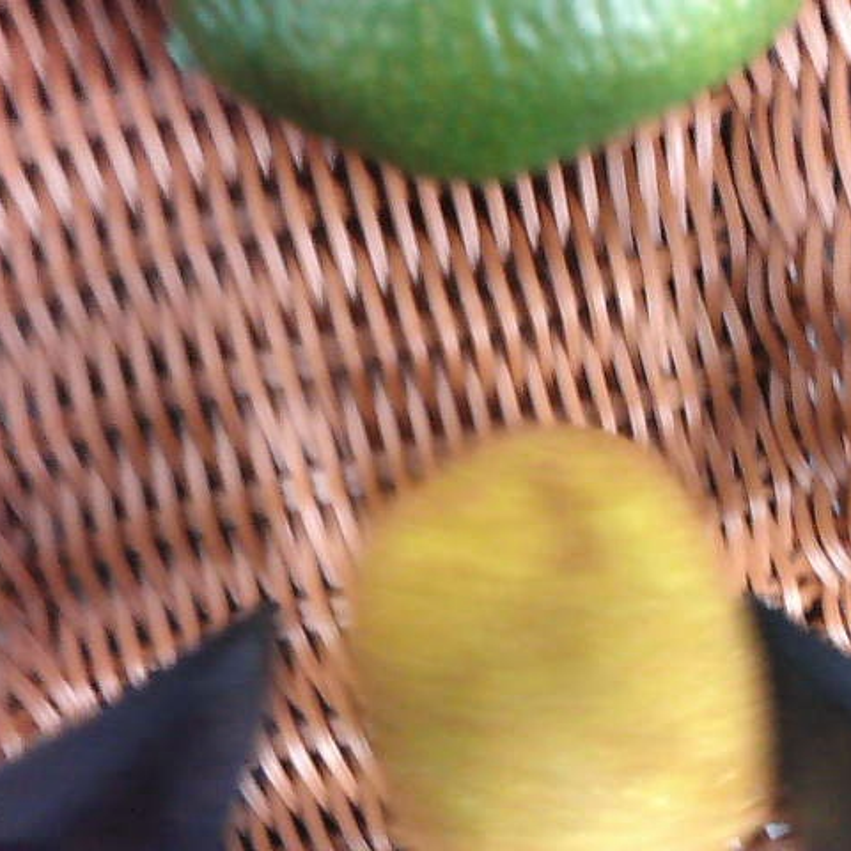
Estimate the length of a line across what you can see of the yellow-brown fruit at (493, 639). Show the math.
Real size ≈ 5.5 cm
Opposite edges: (348, 639), (756, 639)
Size in the image = 756 - 348 = 408 px
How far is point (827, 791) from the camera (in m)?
0.09
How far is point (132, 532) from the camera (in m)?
0.14
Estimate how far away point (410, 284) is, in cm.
13.6
